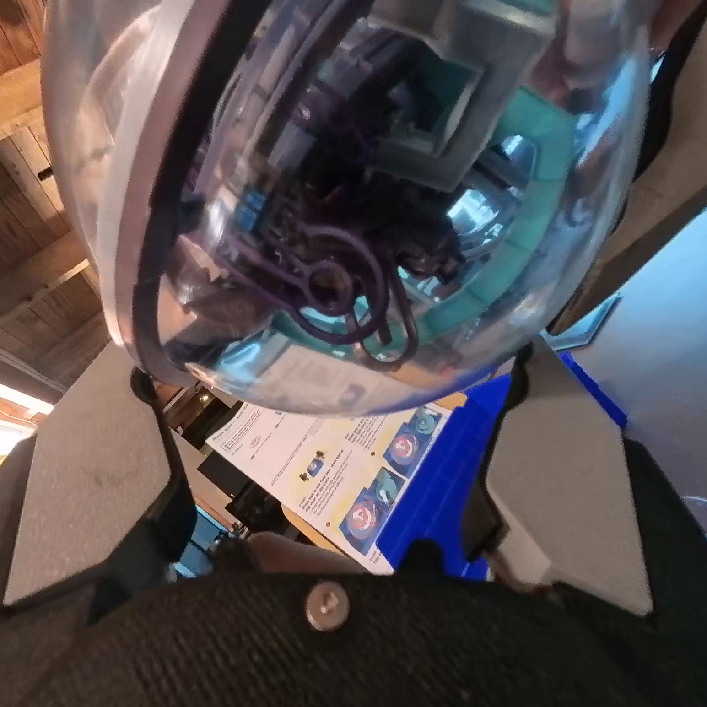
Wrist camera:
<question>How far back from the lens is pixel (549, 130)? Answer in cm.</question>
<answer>7.4 cm</answer>
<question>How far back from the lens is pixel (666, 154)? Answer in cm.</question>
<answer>10.1 cm</answer>
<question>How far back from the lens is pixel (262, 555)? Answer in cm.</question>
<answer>9.5 cm</answer>
